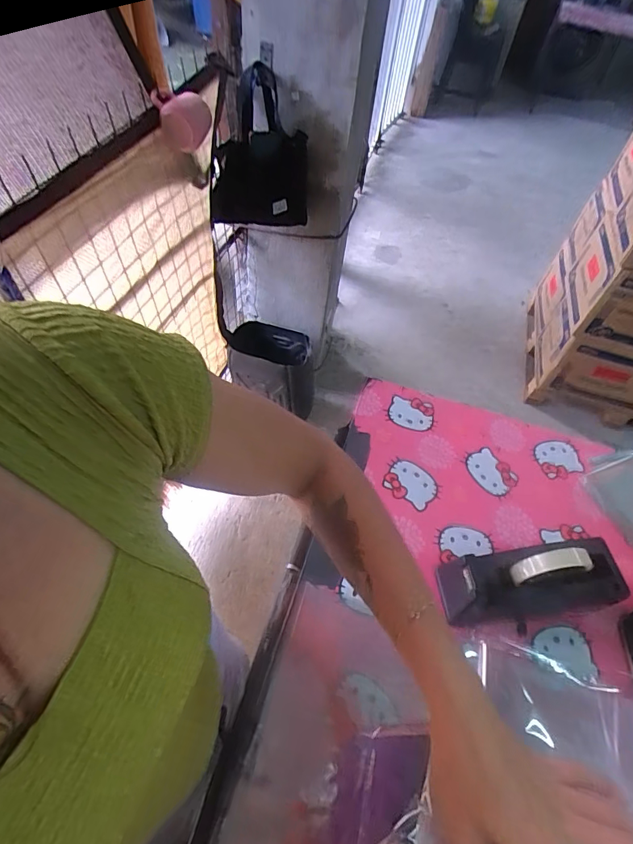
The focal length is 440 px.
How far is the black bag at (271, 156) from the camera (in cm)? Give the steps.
Edge pixels: (259, 61), (259, 226)
Physical size ≈ 43.1 cm
Size in pixels = 226 - 61 = 165 px
Distance from the camera = focal length * physical size / size in pixels = 440 * 43.1 / 165 = 114.9 cm
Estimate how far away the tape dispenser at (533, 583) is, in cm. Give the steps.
Edge pixels: (440, 595), (619, 570)
Physical size ≈ 22.9 cm
Size in pixels = sqrt((619 - 440)^2 + (595 - 570)^2) = 181 px
Distance from the camera = focal length * physical size / size in pixels = 440 * 22.9 / 181 = 55.7 cm
